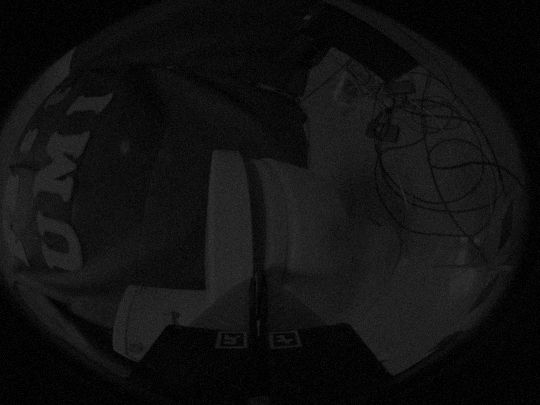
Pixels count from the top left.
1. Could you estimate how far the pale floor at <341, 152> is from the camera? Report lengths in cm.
Roughly 61.9 centimeters.
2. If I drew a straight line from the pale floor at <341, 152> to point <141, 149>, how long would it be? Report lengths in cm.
78.5 centimeters or so.
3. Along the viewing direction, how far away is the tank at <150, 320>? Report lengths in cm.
Depth: 28.0 centimeters.
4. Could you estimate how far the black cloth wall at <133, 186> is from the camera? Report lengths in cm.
Its depth is about 56.8 centimeters.
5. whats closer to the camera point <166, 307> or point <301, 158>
Point <166, 307> is closer.
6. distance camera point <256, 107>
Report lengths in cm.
The camera is 80.9 centimeters from point <256, 107>.
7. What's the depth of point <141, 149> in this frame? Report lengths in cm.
Depth: 58.8 centimeters.
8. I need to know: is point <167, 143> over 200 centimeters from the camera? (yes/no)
No.
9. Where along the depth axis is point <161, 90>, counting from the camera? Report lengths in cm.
That's 62.6 centimeters.
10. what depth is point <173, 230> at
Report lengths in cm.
Somewhere near 62.8 centimeters.
